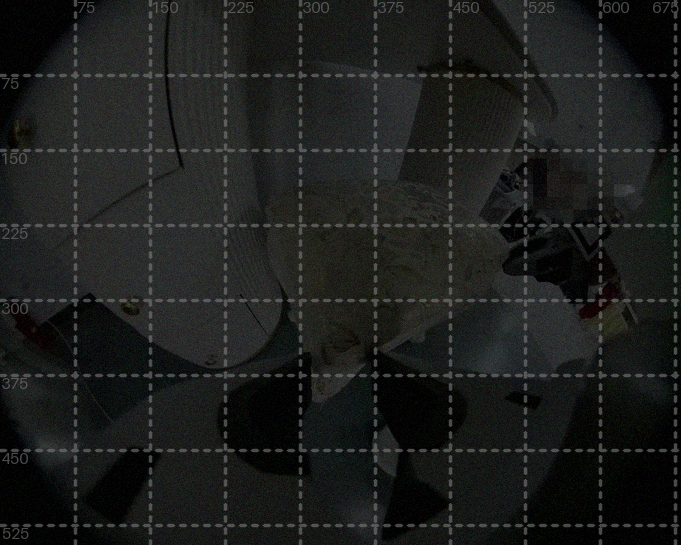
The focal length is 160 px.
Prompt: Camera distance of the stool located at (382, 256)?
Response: Its depth is about 10.9 cm.

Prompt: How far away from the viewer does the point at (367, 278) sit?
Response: The depth is 10.2 cm.

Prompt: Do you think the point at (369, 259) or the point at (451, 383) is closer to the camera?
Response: It looks like the point at (451, 383) is nearer.

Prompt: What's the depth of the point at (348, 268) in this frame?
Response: It's roughly 10.4 cm from the lens.

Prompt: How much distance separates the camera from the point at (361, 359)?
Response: Depth: 8.4 cm.

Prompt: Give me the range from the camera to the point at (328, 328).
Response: Approximately 8.8 cm.

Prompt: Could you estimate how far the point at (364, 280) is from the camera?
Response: The depth is 10.1 cm.

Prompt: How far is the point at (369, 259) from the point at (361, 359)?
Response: It's about 6.4 cm.

